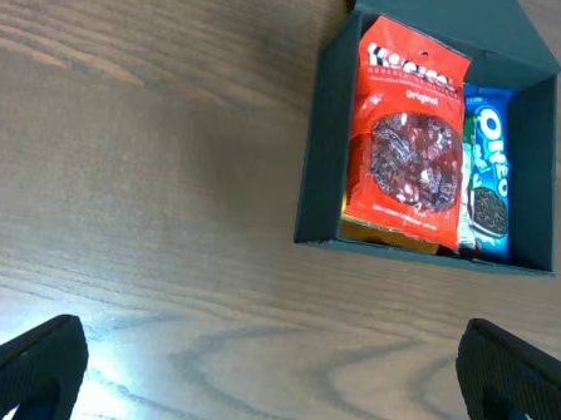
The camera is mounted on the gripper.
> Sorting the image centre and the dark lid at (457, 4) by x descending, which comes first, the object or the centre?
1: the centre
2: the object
2
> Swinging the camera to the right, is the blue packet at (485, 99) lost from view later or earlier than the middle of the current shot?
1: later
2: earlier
1
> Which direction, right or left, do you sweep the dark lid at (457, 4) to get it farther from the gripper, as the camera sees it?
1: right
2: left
1
